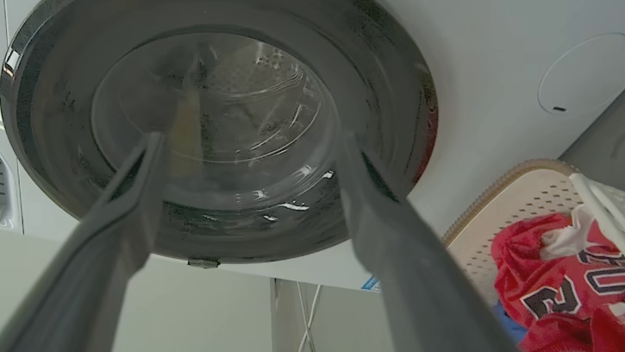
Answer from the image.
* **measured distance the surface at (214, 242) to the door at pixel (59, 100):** 0.311 m.
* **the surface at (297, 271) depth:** 0.761 m.
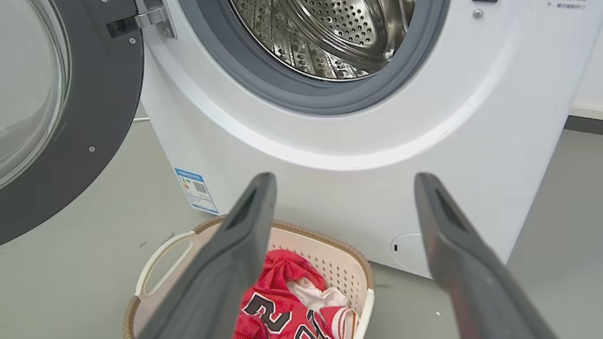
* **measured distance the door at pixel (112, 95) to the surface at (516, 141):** 0.490 m.
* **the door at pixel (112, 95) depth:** 0.474 m.
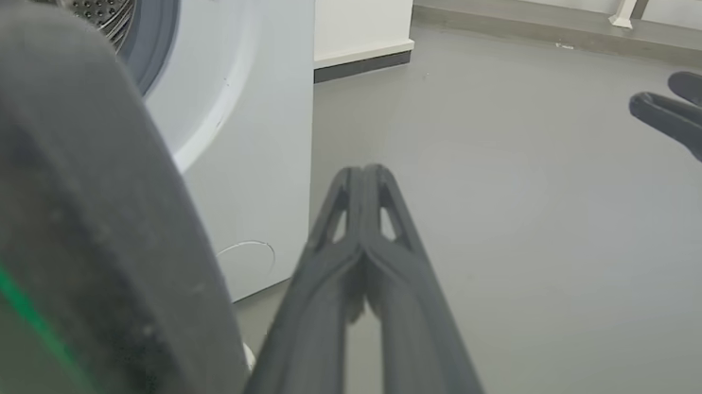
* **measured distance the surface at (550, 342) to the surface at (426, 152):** 0.492 m.
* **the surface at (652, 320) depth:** 0.723 m.
